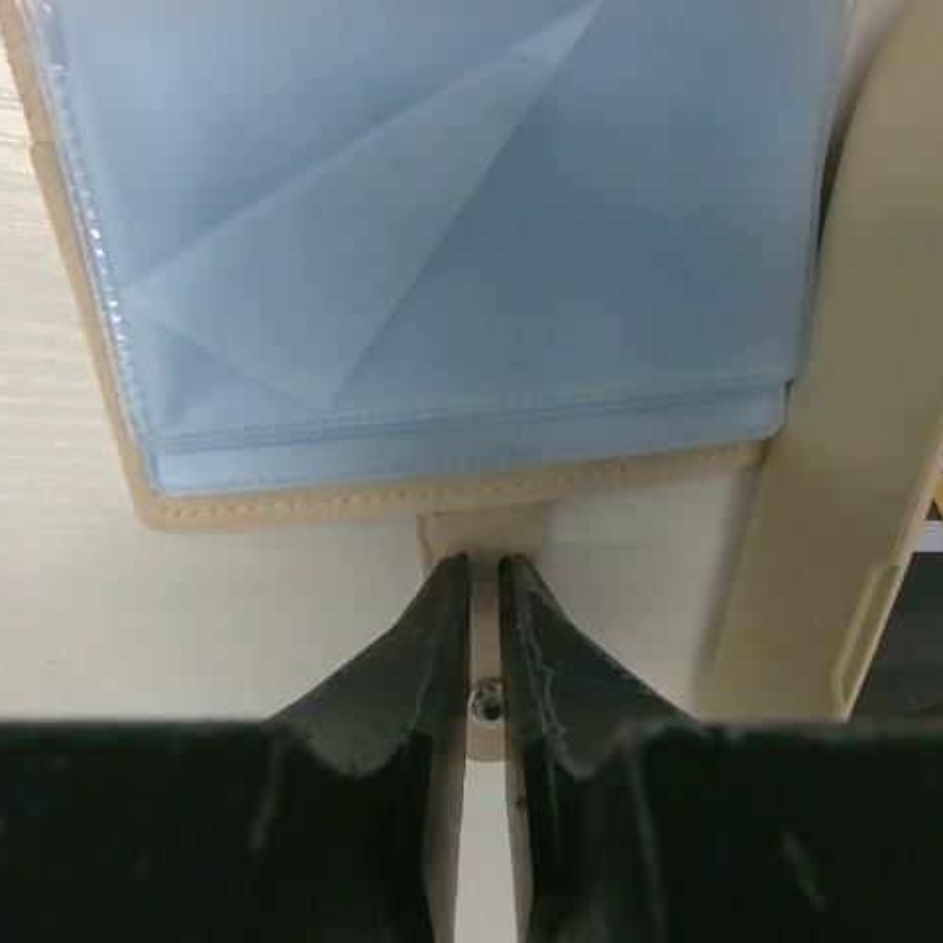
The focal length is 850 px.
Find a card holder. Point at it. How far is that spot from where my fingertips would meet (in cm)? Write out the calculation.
Where the fingertips would meet: pixel (481, 570), depth ≈ 15.0 cm
Card holder: pixel (444, 211), depth ≈ 10.7 cm
Forward = object depth - fingertip depth = 10.7 - 15.0 = -4.3 cm
Right of the fingertips ≈ -0.4 cm
Down from the fingertips ≈ -5.0 cm
Straight-line distance = sqrt(forward^2 + right^2 + down^2) = sqrt((-4.3)^2 + (-0.4)^2 + (-5.0)^2) = 6.6 cm
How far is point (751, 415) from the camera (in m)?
0.129
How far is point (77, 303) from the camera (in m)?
0.111
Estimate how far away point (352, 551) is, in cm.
14.6
